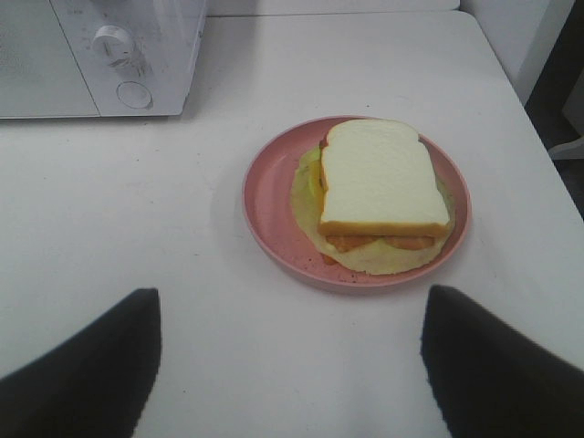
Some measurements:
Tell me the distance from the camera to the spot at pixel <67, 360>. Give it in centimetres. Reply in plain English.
The depth is 8.1 cm.
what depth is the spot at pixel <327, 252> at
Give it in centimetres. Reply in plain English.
Estimated at 39.3 cm.
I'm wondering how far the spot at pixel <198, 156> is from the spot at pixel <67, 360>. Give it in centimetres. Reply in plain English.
Roughly 43.5 cm in a straight line.
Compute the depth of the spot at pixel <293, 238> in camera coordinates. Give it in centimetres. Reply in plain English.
I'd estimate 42.4 cm.
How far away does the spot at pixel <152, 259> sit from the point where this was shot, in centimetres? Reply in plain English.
The spot at pixel <152, 259> sits about 42.0 cm away.
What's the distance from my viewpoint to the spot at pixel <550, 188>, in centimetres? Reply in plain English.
46.8 cm from the camera.
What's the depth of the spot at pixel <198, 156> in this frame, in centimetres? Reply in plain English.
It's roughly 50.4 cm from the lens.
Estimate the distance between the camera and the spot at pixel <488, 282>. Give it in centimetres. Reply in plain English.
Depth: 39.9 cm.
